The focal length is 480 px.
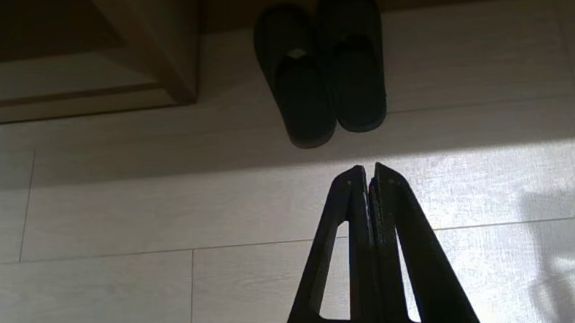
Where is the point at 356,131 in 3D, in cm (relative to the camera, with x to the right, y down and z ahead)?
(11.1, -4.8, 75.0)

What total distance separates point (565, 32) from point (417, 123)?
0.937 feet

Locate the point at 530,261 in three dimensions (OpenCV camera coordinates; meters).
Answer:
(0.345, 0.141, 0.634)

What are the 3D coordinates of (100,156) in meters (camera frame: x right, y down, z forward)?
(-0.307, -0.008, 0.818)

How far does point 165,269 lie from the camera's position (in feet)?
2.392

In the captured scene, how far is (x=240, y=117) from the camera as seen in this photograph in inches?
31.39

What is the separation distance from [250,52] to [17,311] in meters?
0.555

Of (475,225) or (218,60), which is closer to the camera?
(475,225)

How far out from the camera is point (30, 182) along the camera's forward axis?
0.823 metres

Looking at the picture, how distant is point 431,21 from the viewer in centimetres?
79.6

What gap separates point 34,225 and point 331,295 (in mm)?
500

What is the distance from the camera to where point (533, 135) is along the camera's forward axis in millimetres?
696

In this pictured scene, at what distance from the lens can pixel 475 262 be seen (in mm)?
648

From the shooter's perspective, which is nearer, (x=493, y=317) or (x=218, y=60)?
(x=493, y=317)

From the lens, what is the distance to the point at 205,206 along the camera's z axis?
754 mm

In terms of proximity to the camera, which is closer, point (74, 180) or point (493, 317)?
point (493, 317)

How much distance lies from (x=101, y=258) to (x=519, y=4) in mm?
792

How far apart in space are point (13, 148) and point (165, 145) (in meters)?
0.271

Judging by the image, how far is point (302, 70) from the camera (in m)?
0.770

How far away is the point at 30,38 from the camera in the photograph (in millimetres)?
826

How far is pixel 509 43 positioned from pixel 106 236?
71.7 centimetres
